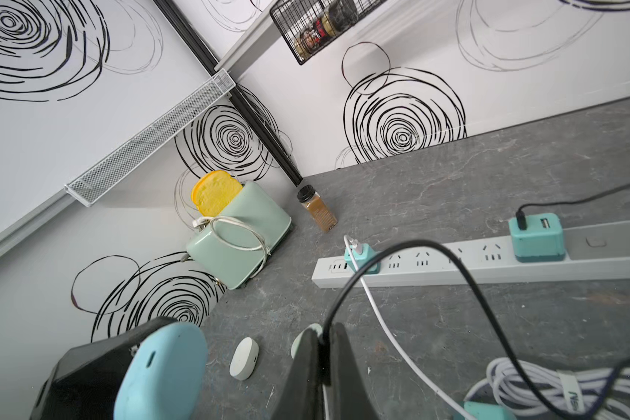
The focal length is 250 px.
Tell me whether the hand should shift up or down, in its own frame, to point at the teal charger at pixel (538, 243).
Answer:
down
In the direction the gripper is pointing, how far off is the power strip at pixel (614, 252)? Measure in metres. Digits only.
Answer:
0.147
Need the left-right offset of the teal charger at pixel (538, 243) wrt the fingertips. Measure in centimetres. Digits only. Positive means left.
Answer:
-23.4
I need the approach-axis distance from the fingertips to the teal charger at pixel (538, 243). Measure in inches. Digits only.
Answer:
6.5
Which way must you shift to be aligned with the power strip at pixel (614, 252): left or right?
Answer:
right
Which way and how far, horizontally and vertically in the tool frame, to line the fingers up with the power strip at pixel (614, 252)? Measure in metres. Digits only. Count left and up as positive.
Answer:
-0.298, -0.075
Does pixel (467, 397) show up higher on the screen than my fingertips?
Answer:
no
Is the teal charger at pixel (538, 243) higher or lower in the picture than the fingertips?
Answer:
higher
